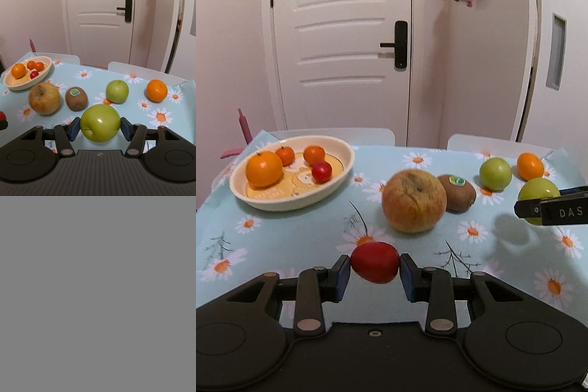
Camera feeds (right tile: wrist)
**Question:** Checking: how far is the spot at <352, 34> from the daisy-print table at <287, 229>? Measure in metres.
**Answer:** around 1.144 metres

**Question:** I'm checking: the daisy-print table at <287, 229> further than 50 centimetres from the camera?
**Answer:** no

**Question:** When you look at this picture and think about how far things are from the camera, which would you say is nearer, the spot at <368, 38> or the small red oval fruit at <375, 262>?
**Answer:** the small red oval fruit at <375, 262>

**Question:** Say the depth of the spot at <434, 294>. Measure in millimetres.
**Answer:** around 80 millimetres

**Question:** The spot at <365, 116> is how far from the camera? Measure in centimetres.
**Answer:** around 125.2 centimetres

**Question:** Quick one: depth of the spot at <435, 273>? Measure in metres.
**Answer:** around 0.101 metres

